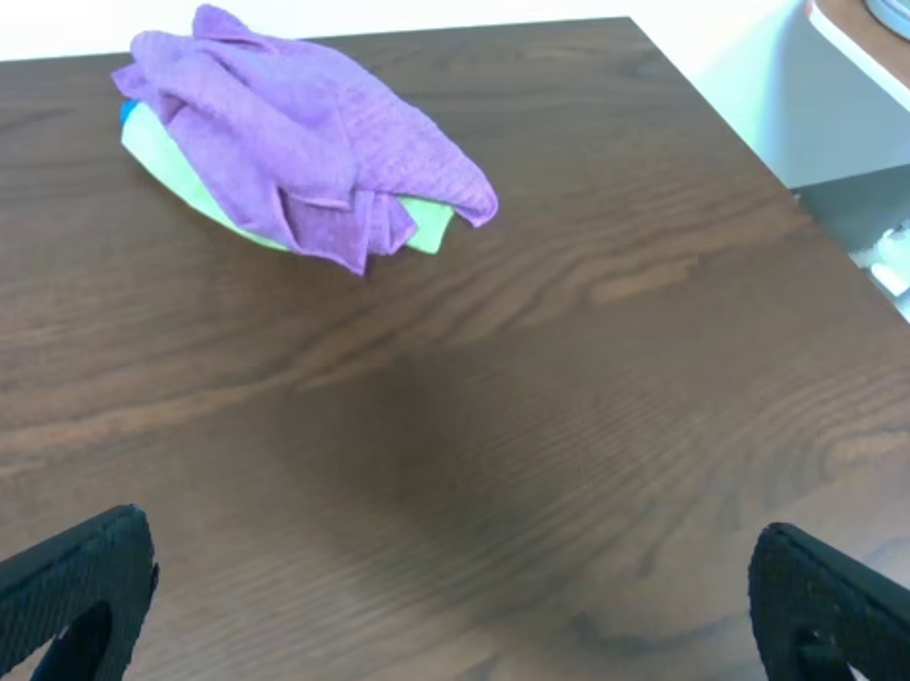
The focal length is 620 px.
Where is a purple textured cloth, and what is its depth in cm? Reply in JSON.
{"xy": [304, 140], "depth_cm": 36.9}
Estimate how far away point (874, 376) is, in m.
0.483
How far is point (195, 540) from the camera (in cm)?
32.1
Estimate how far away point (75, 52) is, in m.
0.503
